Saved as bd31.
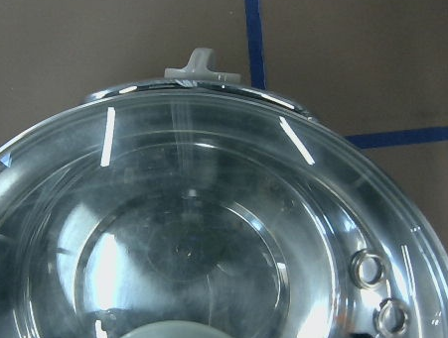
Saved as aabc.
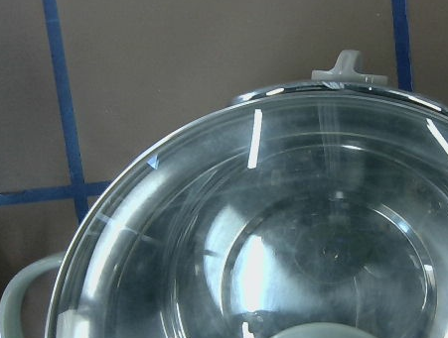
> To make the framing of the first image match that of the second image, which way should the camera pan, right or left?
left
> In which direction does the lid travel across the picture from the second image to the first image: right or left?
left
